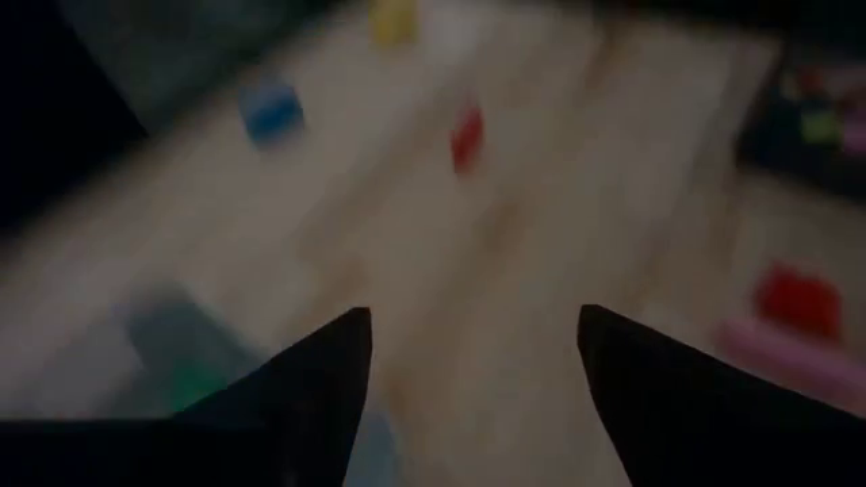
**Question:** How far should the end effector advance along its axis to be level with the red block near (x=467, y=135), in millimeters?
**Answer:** 349 millimeters

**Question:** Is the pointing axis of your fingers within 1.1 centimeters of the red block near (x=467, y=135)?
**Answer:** No

